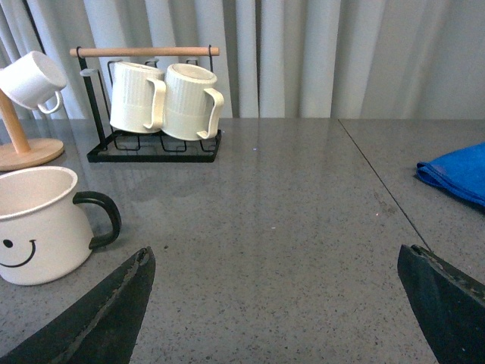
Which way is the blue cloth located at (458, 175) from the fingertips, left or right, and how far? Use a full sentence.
Seen from the wrist camera, the blue cloth located at (458, 175) is offset from the fingertips by 29.9 cm to the right.
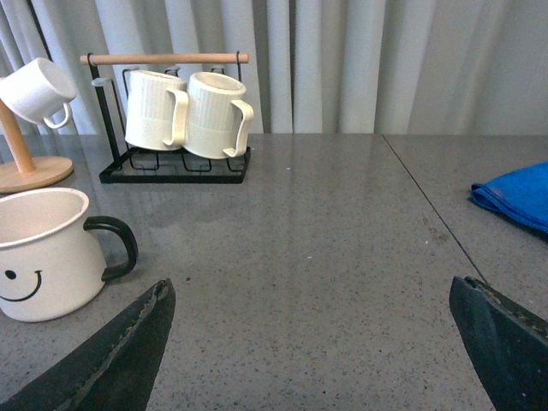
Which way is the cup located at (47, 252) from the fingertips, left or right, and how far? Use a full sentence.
Seen from the wrist camera, the cup located at (47, 252) is offset from the fingertips by 18.4 cm to the left.
